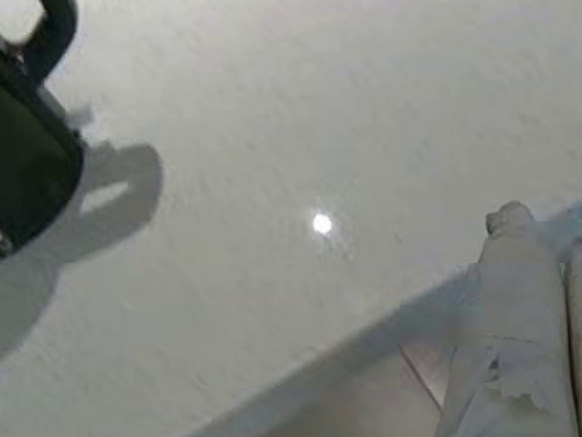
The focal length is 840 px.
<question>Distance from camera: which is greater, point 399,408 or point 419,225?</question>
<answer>point 399,408</answer>
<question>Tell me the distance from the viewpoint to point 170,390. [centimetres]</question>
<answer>46.6 centimeters</answer>
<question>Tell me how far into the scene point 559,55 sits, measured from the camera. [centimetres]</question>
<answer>52.5 centimeters</answer>
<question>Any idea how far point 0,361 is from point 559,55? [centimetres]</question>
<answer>38.0 centimeters</answer>
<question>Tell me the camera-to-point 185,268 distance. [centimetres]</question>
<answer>51.8 centimeters</answer>
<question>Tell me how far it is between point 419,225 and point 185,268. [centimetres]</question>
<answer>14.0 centimeters</answer>
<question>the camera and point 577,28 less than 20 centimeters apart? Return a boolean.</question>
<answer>false</answer>
